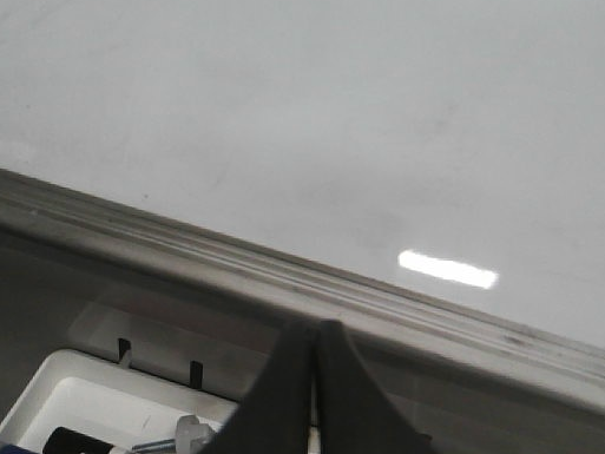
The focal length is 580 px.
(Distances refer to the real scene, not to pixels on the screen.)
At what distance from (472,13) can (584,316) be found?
0.106 metres

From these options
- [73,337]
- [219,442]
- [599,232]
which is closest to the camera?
[219,442]

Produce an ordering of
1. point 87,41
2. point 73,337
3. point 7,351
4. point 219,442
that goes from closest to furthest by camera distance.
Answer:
1. point 219,442
2. point 87,41
3. point 73,337
4. point 7,351

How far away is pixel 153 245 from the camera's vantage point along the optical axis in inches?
7.92

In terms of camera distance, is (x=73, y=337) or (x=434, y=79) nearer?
(x=434, y=79)

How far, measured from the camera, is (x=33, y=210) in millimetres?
206

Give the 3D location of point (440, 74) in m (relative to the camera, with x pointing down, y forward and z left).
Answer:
(-0.051, 0.192, -0.046)

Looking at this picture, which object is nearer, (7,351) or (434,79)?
(434,79)

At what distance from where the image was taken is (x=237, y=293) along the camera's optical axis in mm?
196

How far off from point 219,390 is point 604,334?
207 millimetres

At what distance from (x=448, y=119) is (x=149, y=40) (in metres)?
0.108

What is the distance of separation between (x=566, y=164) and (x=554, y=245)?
0.027 meters

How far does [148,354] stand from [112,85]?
0.165m

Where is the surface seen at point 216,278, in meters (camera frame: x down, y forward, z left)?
(0.018, 0.197, 0.029)

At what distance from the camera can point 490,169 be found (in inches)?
7.49

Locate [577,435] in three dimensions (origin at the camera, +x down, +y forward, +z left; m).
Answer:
(0.076, 0.214, -0.101)

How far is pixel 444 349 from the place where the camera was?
18.9 cm

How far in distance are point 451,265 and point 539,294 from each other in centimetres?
3.0

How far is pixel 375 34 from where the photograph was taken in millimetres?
195

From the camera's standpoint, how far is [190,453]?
0.307 m

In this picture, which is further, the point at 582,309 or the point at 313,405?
the point at 582,309

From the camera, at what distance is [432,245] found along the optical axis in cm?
19.3

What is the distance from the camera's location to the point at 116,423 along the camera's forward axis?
0.321m
